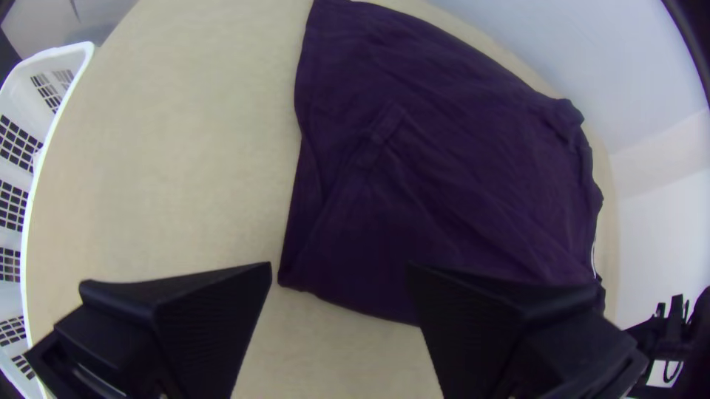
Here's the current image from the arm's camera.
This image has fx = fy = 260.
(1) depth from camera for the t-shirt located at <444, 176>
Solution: The distance from the camera to the t-shirt located at <444, 176> comes out to 222 mm.
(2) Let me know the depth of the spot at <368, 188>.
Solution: By my estimate, the spot at <368, 188> is 200 mm from the camera.
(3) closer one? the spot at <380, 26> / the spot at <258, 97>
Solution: Between the spot at <380, 26> and the spot at <258, 97>, the one closer to the camera is the spot at <258, 97>.
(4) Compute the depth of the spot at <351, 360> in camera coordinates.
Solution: The distance from the camera to the spot at <351, 360> comes out to 175 mm.
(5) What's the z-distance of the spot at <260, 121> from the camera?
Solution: The z-distance from the camera to the spot at <260, 121> is 196 mm.
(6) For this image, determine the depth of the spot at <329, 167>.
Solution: By my estimate, the spot at <329, 167> is 198 mm from the camera.
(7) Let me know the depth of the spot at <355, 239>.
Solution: Seen from the camera, the spot at <355, 239> lies at a depth of 190 mm.
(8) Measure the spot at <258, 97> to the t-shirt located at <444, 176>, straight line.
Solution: The spot at <258, 97> and the t-shirt located at <444, 176> sit about 183 mm from each other.
